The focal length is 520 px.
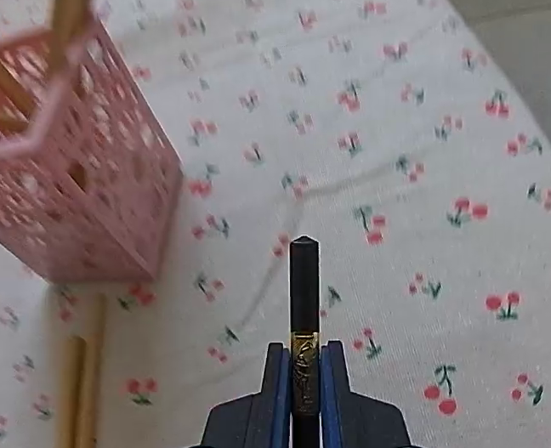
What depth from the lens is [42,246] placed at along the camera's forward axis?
219 mm

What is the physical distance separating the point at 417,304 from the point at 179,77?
0.20 metres

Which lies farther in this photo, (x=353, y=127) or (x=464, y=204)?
(x=353, y=127)

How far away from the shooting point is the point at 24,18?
16.20 inches

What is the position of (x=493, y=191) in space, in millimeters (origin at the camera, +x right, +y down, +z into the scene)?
(96, -15, 218)

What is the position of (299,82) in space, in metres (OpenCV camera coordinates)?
(0.013, -0.078, 0.282)

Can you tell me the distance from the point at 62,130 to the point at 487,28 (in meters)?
0.64

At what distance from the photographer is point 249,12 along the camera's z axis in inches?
12.87

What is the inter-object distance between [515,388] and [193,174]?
18.3 centimetres

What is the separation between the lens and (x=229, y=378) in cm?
20.6

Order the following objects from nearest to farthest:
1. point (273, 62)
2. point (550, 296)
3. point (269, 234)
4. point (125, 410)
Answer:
point (550, 296) → point (125, 410) → point (269, 234) → point (273, 62)

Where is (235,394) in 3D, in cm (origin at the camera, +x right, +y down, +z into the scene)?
(-1.6, 6.8, 20.2)

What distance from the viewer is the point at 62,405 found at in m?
0.21

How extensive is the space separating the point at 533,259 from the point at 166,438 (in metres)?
0.17

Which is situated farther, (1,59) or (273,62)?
(273,62)

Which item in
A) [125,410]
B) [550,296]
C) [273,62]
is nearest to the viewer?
[550,296]

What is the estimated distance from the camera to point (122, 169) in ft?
0.70

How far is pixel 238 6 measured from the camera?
33.2cm

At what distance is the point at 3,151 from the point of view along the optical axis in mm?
156

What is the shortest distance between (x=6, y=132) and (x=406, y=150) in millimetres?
185

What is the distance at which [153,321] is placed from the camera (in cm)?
22.9

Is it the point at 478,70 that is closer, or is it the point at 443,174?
the point at 443,174

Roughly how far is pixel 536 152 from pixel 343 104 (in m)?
0.10
